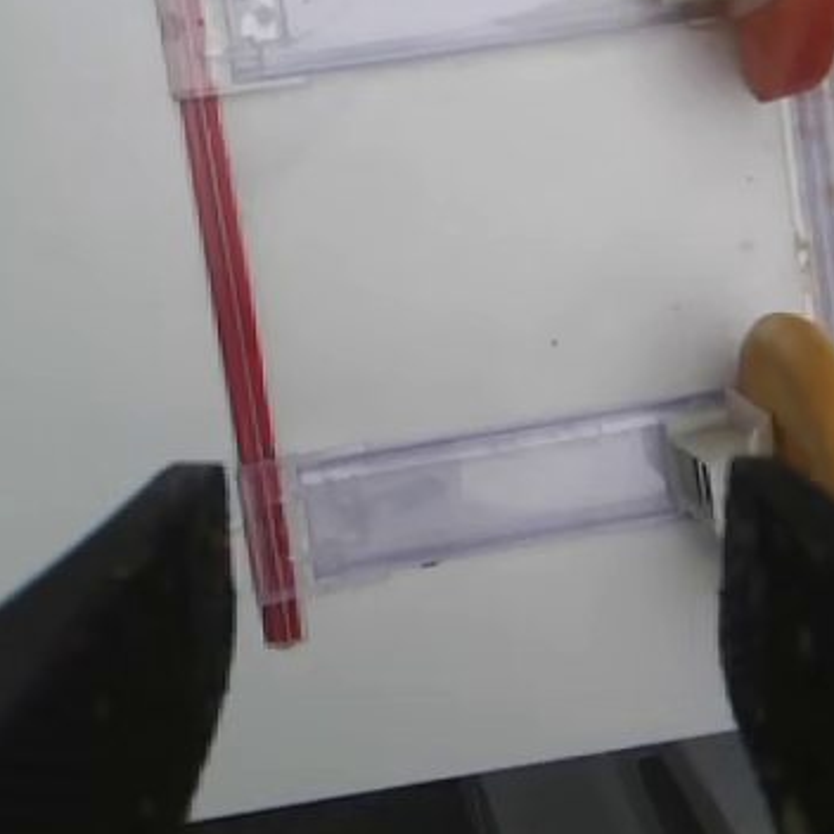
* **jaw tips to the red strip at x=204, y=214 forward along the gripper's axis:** 20 centimeters
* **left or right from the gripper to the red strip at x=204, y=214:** left
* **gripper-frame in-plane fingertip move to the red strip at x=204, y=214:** 7 centimeters to the left, 3 centimeters down
